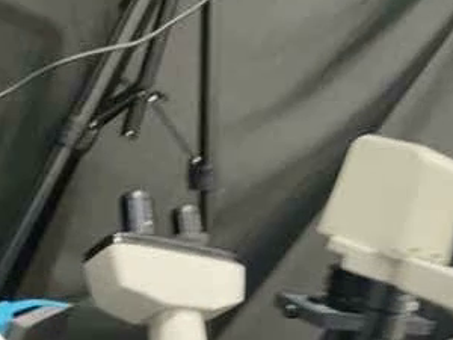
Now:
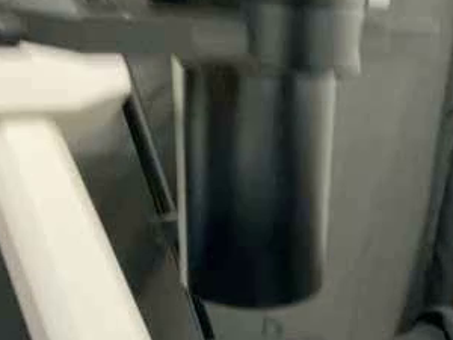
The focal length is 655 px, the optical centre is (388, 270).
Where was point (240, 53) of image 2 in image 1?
[359, 328]
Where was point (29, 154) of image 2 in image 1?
[185, 330]
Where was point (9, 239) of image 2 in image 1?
out of view
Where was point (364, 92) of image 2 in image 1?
hidden
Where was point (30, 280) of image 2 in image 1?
out of view
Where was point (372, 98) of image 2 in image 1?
hidden
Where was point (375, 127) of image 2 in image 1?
hidden
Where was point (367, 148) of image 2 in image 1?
out of view
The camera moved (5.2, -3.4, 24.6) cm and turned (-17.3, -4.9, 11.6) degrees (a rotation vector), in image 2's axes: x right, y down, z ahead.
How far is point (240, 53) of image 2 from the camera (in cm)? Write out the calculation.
Match in image 1: (359, 328)
Lens distortion: small
Corrected for the turn = (359, 328) rotated by (17.3, 4.9, -11.6) degrees = (407, 128)
Disparity in x = 407 - 240 = 167 px
Pixels from centre = 407 - 388 = 19 px
Depth = (focal length × move right - pixels from centre × move ahead) / disparity = (655 × 5.2 - 19 × 24.6) / 167 = (3406 - 467.4) / 167 = 2938.6 / 167 = 17.6 cm
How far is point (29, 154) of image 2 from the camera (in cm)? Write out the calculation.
Match in image 1: (185, 330)
Lens distortion: too large to triangulate
Depth ≈ 33.6 cm
